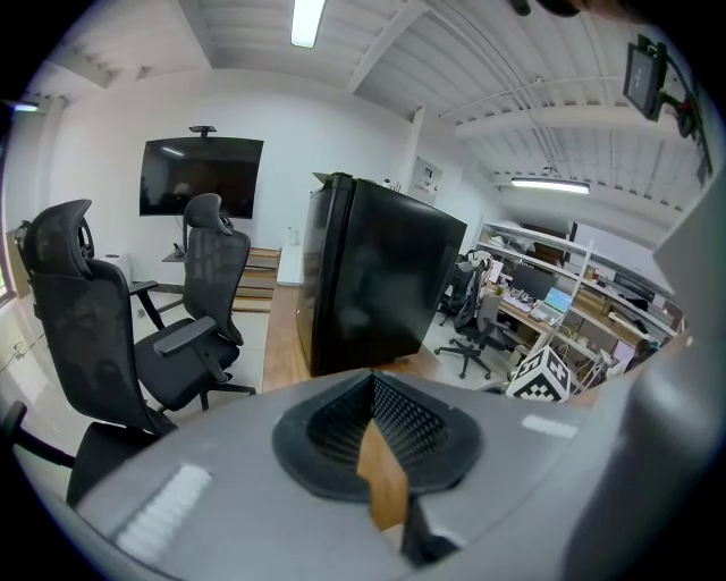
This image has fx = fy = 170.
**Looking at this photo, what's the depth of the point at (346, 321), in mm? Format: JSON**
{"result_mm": 387}

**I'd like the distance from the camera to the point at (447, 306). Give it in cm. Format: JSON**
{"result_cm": 259.3}

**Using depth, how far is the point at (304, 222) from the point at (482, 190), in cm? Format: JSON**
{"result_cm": 312.3}

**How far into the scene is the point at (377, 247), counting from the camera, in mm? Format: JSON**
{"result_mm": 339}

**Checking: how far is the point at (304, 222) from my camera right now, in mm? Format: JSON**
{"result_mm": 1760}

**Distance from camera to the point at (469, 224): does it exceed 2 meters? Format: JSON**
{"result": true}

